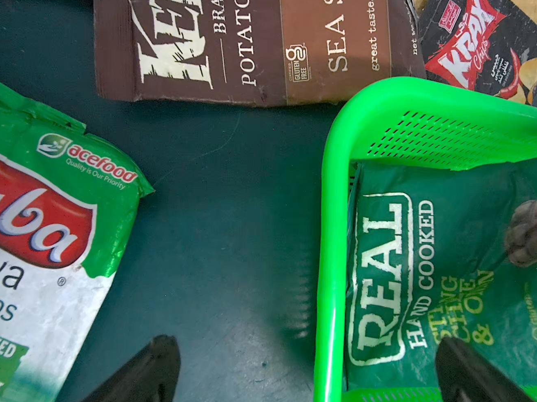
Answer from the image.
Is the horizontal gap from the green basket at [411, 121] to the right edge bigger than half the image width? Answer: no
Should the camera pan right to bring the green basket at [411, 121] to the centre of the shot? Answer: yes
